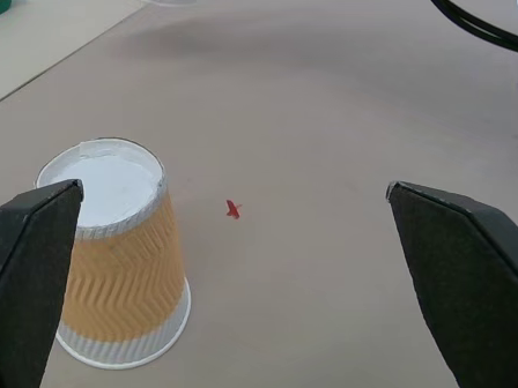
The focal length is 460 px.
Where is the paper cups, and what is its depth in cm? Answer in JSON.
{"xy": [115, 258], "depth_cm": 16.3}
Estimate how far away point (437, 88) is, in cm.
37.4
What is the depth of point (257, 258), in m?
0.244
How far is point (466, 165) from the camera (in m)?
0.300
